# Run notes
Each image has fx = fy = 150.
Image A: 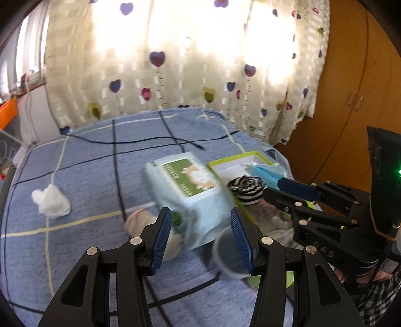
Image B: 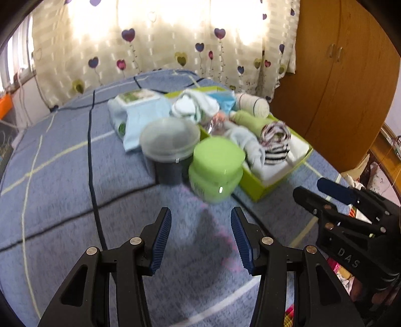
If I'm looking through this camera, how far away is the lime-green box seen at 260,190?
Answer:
Looks like 0.164 m.
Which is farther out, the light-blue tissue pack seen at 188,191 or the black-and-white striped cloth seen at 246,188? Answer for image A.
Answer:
The black-and-white striped cloth.
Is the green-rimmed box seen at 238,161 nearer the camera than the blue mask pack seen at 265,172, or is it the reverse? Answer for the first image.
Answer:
The blue mask pack is nearer.
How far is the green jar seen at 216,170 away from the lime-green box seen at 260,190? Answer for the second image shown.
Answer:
About 0.064 m, straight-line.
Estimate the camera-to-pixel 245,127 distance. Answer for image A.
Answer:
The camera is 0.846 m from pixel 245,127.
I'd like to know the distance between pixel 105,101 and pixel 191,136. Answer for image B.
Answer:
About 0.371 m apart.
